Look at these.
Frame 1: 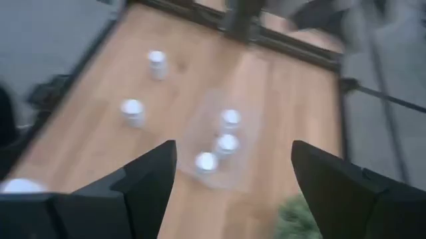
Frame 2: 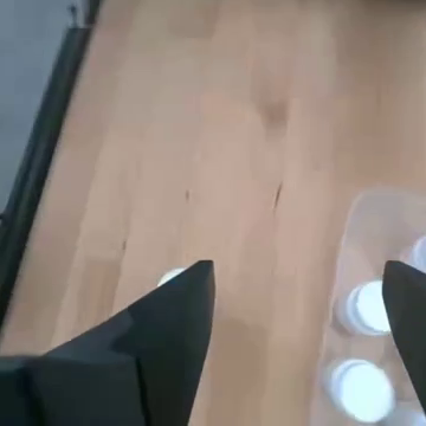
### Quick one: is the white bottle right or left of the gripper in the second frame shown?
Right.

